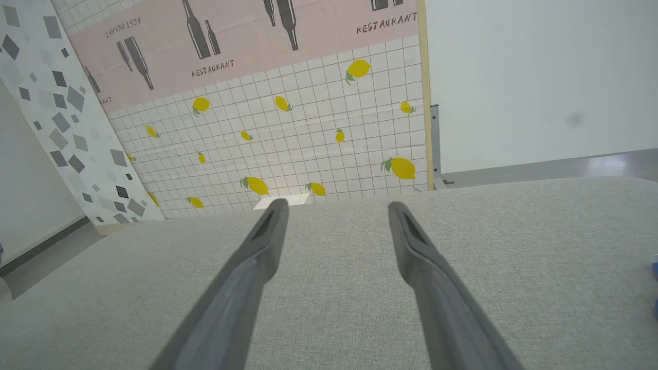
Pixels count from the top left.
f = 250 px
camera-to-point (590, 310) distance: 18.9 centimeters.
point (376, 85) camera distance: 80.2 centimeters.
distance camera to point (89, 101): 103.3 centimeters.
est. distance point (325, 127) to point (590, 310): 79.6 centimeters.
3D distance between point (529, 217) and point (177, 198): 129.5 centimeters.
